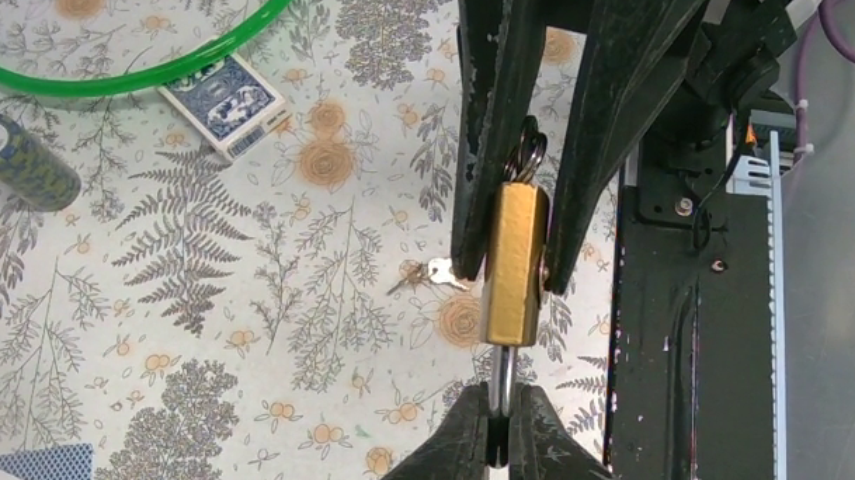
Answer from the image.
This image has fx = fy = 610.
**Question:** What distance separates the key at (437, 277) from the camera (centimetres)? Reply in plain English.
**Answer:** Seen from the camera, the key at (437, 277) lies at a depth of 45.5 cm.

**Question:** The brass padlock — real length (centimetres)? Reply in plain English.
**Answer:** A ruler laid along the brass padlock would read about 3.1 cm.

**Question:** the depth at the brass padlock (centimetres)? Reply in plain English.
**Answer:** The estimated depth of the brass padlock from the camera is 11.4 cm.

**Question:** Not the length, the width: how wide is the brass padlock (centimetres)? Reply in plain English.
**Answer:** Side to side, the width of the brass padlock is about 1.1 cm.

